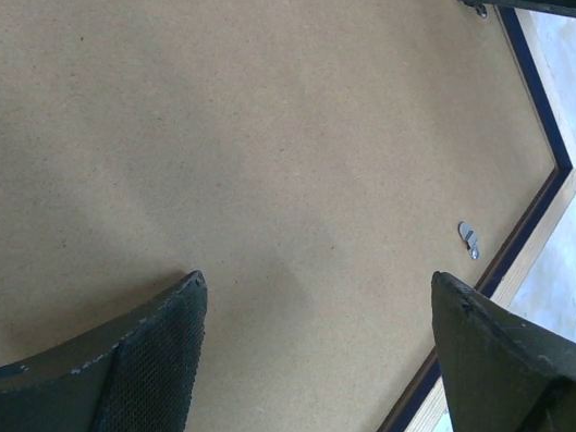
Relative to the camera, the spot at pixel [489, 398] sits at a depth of 9.5 cm.
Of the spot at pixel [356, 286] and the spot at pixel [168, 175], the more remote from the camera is the spot at pixel [356, 286].
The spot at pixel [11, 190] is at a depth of 13.3 cm.
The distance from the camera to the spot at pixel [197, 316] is 13.9 cm.
